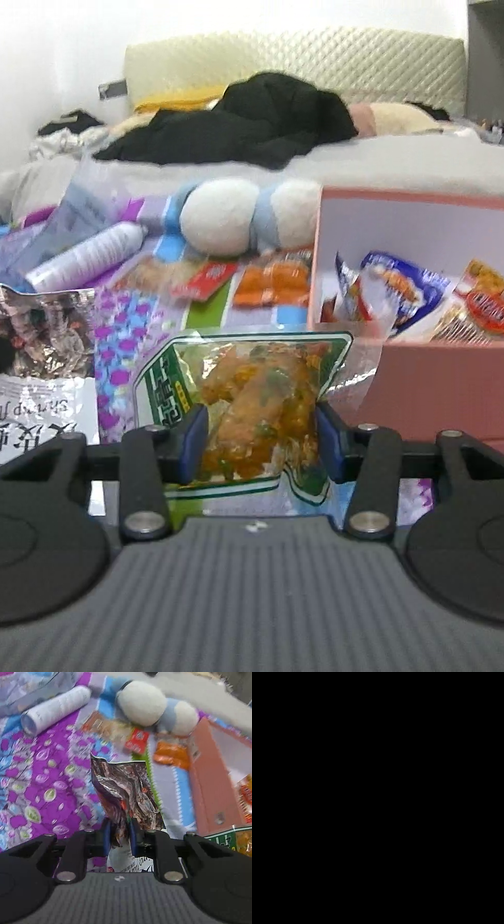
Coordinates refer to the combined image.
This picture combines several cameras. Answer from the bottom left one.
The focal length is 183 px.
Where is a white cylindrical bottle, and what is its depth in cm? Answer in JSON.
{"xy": [57, 710], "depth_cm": 36.7}
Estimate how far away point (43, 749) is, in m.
0.332
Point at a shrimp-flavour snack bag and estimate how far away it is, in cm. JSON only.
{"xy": [128, 795], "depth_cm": 15.3}
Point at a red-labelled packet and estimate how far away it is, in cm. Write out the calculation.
Position in the image: (136, 740)
Opposite edges: (86, 719), (146, 745)
Apparent span = √((146 − 86)² + (745 − 719)²) = 65 px
Actual span ≈ 16.1 cm
Depth = focal length × actual span / apparent span = 183 × 16.1 / 65 = 45.3 cm
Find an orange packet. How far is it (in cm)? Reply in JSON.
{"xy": [172, 752], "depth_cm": 43.0}
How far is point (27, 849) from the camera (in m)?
0.077
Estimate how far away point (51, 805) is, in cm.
27.4
